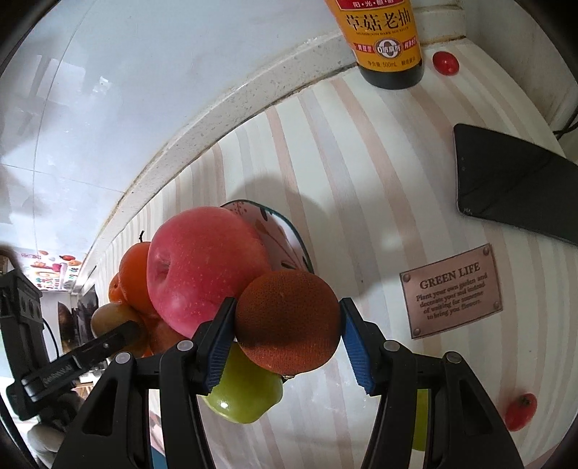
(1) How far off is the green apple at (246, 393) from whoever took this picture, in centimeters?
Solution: It's 11 cm away.
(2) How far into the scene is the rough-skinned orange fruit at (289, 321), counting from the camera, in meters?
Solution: 0.09 m or so.
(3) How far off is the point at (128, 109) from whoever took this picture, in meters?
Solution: The point at (128, 109) sits about 0.16 m away.
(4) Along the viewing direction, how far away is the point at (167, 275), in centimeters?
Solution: Its depth is about 12 cm.
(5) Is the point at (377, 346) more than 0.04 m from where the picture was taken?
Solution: yep
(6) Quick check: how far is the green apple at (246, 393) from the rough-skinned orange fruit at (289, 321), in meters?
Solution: I'd say 0.06 m.
